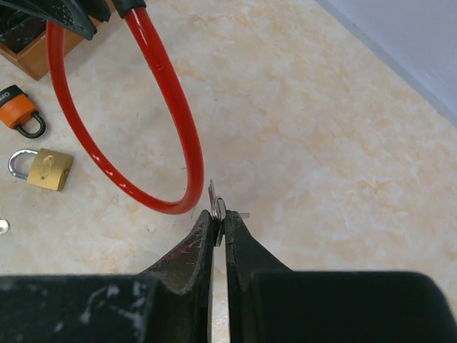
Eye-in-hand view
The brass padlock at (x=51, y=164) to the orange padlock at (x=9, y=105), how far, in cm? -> 9.7 centimeters
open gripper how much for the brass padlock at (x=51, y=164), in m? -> 0.046 meters
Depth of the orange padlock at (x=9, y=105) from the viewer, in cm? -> 39.0 centimeters
